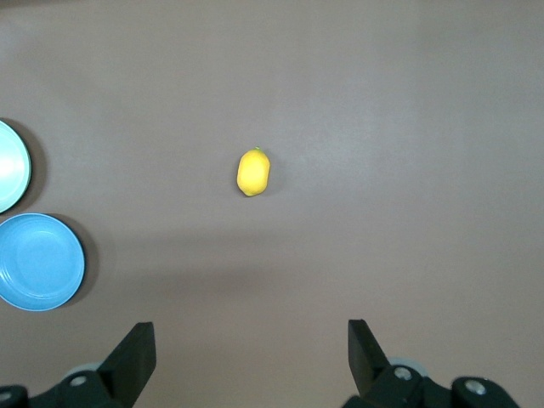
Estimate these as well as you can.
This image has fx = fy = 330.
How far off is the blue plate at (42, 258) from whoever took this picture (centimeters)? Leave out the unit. 66.0
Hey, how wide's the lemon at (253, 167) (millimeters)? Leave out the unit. 55
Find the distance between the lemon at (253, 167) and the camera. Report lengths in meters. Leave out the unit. 0.584
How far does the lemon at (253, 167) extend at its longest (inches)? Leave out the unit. 3.5
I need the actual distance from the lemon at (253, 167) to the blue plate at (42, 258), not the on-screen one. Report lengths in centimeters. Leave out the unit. 47.2
